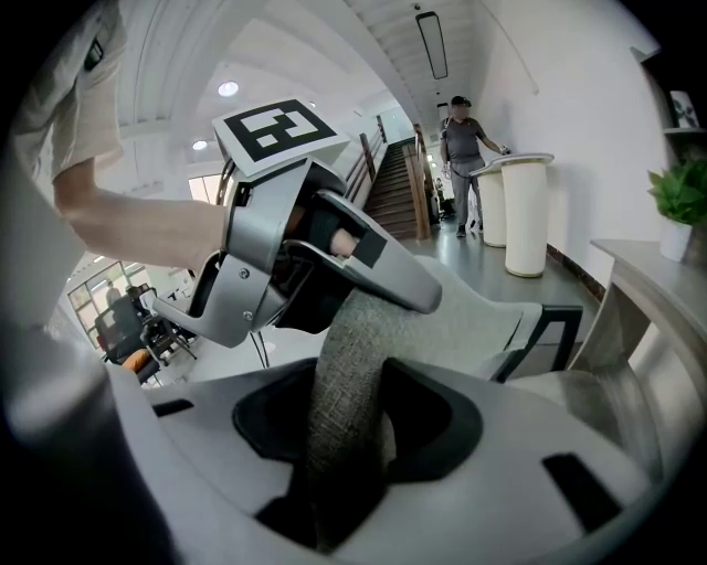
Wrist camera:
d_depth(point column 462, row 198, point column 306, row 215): 1.61 m.
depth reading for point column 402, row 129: 4.47 m.
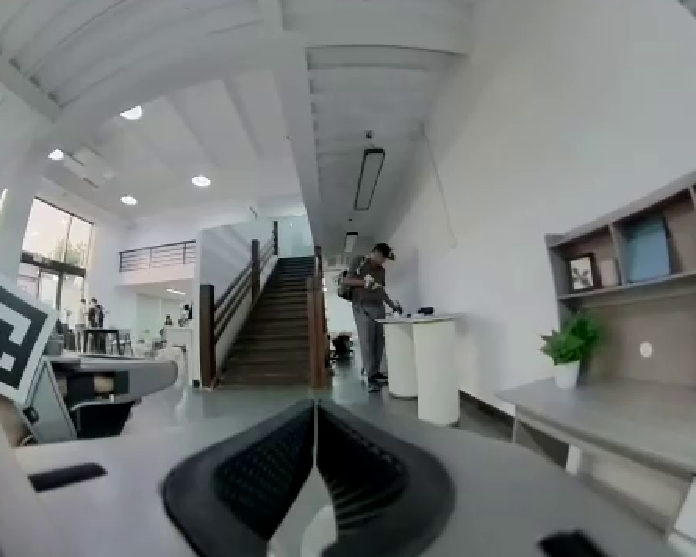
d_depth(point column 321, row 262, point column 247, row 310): 0.70 m.
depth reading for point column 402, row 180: 3.00 m.
